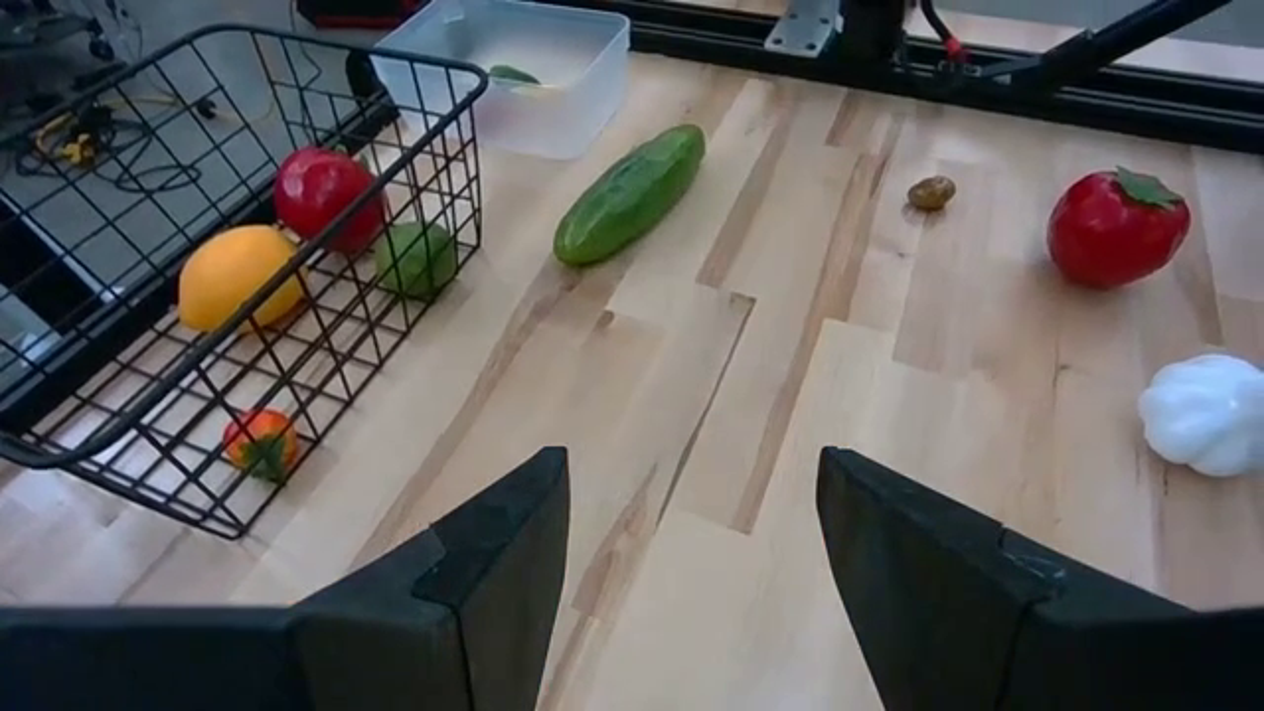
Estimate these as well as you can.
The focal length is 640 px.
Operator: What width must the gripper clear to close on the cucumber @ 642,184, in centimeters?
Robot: I'd put it at 5.0 cm.
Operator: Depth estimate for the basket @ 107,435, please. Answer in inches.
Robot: 8.5 in or so.
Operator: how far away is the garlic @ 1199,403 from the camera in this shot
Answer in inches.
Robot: It's about 12.0 in away.
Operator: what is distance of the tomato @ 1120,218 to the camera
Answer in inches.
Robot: Roughly 14.3 in from the viewpoint.
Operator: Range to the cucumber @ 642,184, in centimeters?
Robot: Roughly 43.6 cm.
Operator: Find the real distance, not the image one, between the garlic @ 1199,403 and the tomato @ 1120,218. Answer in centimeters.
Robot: roughly 11.8 cm
